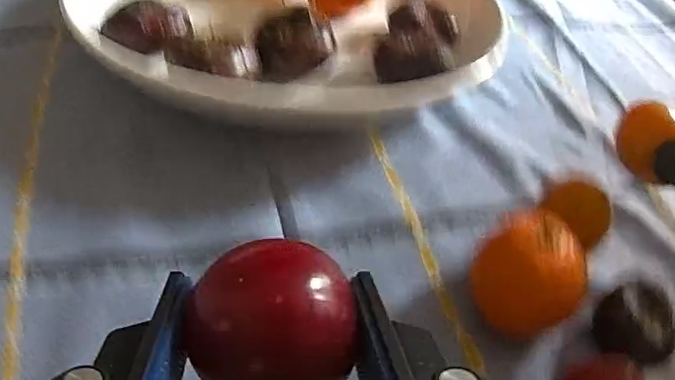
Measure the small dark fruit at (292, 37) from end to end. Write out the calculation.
True span ≈ 3.2 cm
Edge pixels: (284, 11), (305, 73)
Span in the image = sqrt((305 - 284)^2 + (73 - 11)^2) = 65 px
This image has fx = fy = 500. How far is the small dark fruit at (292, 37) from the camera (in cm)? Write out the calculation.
Depth = focal length * true span / span in the image = 500 * 3.2 / 65 = 24.6 cm
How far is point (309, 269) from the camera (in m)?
0.10
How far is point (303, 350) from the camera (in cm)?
9.1
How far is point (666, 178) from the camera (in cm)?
15.2
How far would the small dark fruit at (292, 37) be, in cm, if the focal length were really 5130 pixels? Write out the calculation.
Depth = focal length * true span / span in the image = 5130 * 3.2 / 65 = 252.6 cm
